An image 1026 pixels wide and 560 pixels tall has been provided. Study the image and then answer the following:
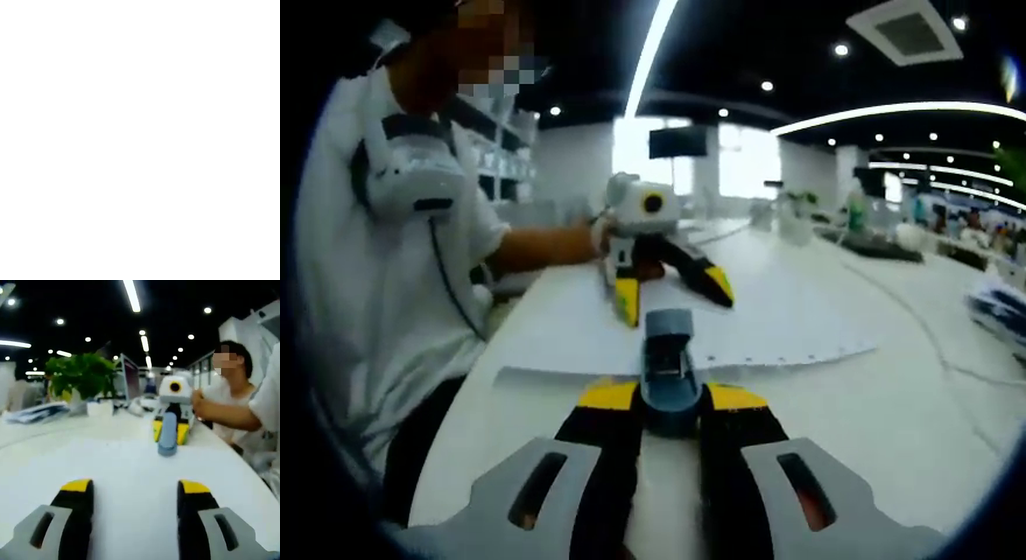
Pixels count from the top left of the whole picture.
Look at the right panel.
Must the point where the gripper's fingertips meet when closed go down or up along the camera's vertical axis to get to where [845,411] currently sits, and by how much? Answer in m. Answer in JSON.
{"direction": "down", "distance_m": 0.023}

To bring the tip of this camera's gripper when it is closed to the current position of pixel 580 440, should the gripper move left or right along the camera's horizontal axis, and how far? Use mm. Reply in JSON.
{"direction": "left", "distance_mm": 38}

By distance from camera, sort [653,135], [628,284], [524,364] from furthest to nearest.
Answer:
[653,135]
[628,284]
[524,364]

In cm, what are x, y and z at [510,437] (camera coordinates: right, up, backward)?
(-8.1, -8.6, -8.8)

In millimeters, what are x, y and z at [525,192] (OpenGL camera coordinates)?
(-2091, 1186, -3104)

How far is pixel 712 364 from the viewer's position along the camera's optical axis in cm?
15.6

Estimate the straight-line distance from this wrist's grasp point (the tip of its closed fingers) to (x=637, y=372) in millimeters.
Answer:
39

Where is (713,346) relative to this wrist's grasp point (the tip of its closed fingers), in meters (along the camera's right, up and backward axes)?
(0.024, 0.000, -0.051)

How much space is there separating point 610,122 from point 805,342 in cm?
510.3

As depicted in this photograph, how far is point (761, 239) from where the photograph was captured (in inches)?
25.10

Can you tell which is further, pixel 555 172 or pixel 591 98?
pixel 555 172

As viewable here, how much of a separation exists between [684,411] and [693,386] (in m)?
0.015

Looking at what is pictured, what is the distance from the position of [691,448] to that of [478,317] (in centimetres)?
51.3

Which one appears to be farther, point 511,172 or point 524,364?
point 511,172

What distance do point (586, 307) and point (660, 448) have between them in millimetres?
181

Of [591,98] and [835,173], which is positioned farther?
[835,173]

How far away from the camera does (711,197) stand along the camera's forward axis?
4.760 meters

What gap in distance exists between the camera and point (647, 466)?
8.4 centimetres

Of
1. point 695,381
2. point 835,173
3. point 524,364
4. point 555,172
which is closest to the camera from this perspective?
point 695,381

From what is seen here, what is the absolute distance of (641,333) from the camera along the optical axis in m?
0.199

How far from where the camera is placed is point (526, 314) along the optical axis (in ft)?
0.750

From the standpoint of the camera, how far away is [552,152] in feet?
13.454

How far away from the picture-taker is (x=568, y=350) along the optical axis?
174 millimetres

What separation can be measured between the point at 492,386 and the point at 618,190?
0.814ft

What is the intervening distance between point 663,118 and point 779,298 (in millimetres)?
5059

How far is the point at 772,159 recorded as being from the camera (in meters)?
4.747

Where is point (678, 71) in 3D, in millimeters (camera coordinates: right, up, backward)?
(173, 3076, -2891)
